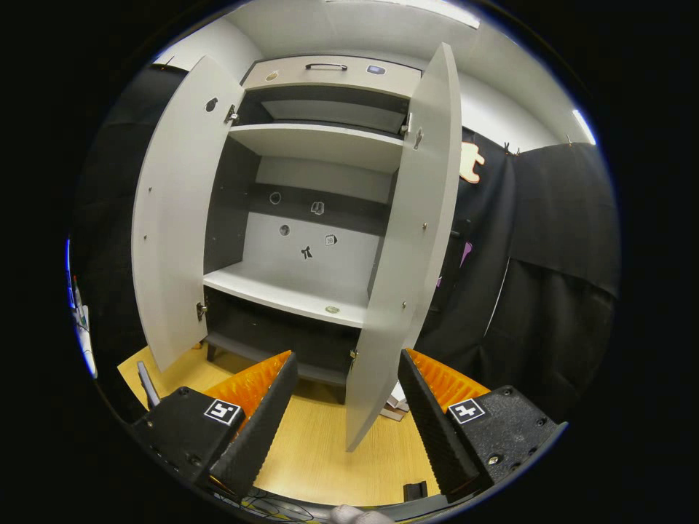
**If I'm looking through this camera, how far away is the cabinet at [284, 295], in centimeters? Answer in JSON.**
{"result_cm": 59.1}

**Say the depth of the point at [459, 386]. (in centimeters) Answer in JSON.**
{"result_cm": 8.9}

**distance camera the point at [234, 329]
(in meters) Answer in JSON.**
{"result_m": 0.654}

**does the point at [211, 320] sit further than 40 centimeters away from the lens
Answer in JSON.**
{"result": true}

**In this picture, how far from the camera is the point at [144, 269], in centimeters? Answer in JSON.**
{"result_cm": 34.3}

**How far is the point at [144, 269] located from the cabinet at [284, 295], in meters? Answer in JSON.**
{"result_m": 0.365}

